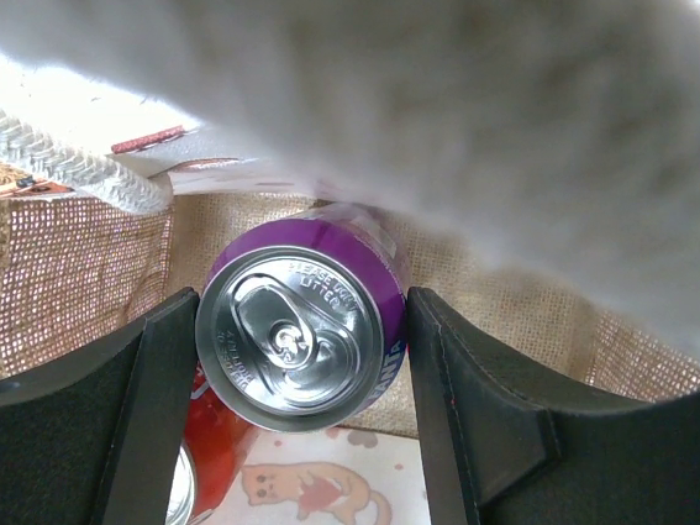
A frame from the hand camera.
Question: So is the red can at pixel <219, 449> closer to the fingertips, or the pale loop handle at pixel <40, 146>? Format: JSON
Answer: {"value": "red can"}

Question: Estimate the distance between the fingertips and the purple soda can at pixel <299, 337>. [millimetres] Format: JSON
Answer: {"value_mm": 26}

